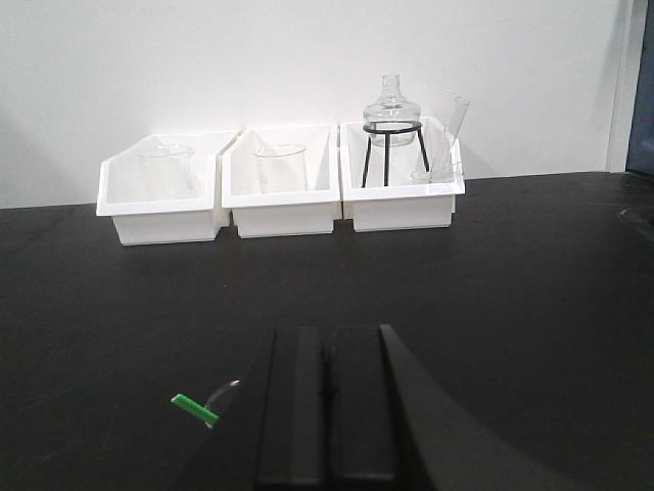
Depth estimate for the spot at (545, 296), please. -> Looks like 0.49 m.
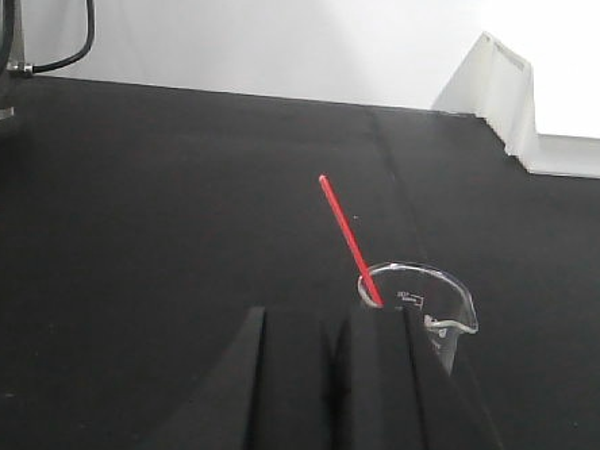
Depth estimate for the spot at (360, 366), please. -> Looks like 0.09 m.
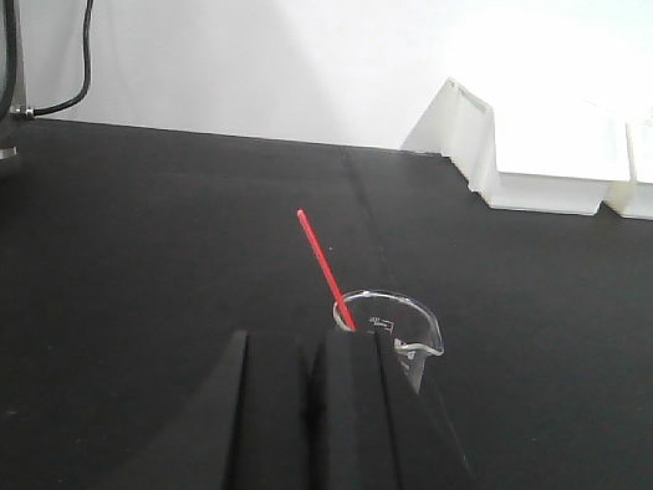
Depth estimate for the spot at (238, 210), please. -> Looks like 0.62 m.
